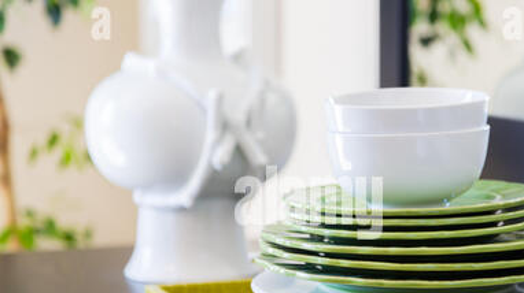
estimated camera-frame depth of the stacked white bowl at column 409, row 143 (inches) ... 51.1
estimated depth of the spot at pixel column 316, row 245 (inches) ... 51.7
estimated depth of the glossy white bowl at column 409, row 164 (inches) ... 51.3
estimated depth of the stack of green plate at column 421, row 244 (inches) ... 51.8
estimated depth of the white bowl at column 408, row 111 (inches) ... 51.0
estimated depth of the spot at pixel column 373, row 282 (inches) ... 50.2
